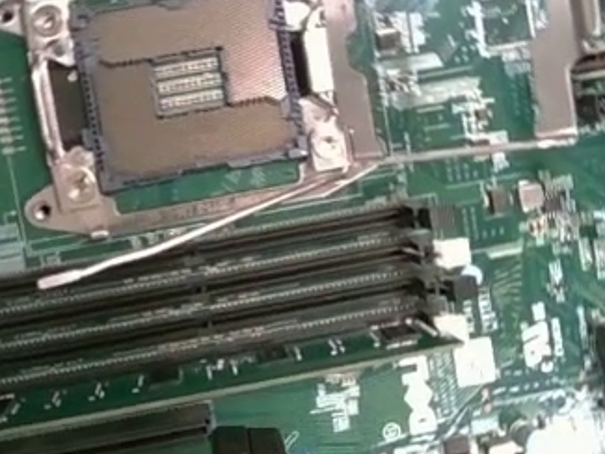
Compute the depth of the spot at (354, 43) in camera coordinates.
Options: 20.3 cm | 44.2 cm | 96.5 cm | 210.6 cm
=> 20.3 cm
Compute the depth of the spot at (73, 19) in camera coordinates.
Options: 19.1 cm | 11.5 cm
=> 19.1 cm
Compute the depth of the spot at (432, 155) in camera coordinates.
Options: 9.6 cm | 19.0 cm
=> 19.0 cm
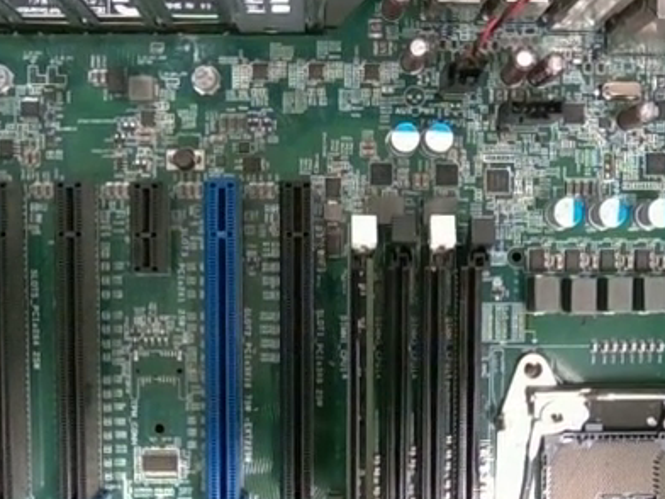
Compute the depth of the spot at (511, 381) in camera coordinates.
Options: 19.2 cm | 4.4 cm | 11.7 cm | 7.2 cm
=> 19.2 cm
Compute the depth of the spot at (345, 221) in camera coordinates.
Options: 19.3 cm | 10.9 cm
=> 19.3 cm
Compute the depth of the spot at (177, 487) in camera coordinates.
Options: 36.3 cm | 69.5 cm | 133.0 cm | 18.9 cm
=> 18.9 cm
